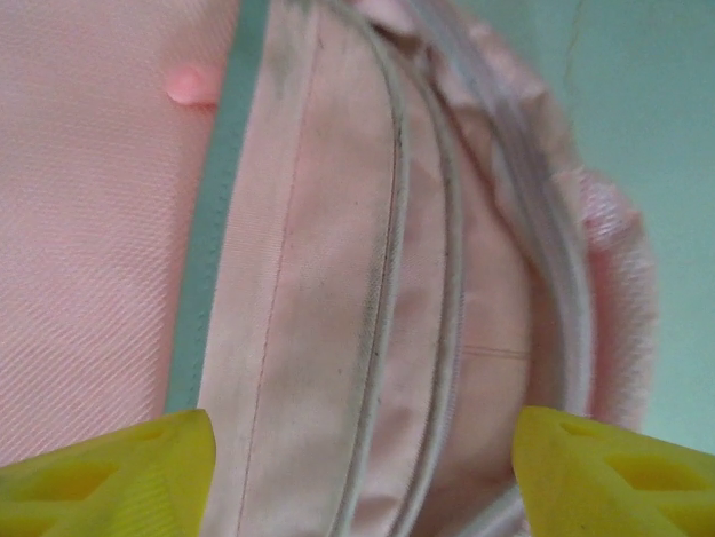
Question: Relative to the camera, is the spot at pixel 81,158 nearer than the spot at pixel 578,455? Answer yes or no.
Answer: No

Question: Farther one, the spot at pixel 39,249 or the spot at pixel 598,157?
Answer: The spot at pixel 598,157

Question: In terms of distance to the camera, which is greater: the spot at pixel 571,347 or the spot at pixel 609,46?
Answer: The spot at pixel 609,46

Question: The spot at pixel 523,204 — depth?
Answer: 16.2 cm

